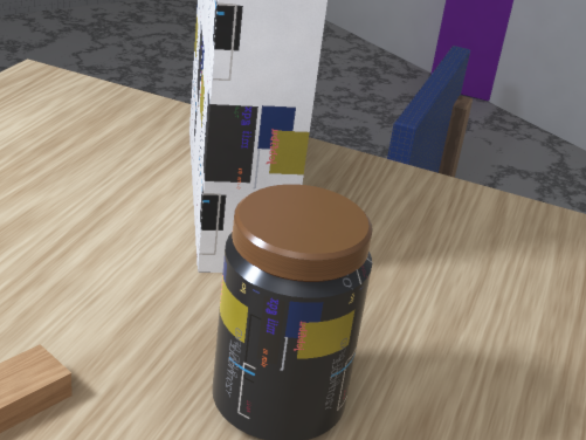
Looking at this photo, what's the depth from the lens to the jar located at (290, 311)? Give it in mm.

391mm.

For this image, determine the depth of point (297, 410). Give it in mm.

422mm.

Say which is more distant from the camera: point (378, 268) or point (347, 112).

Point (347, 112).

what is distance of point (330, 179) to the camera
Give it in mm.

676mm.

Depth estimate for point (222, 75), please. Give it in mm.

484mm.

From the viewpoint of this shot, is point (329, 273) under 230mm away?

No.

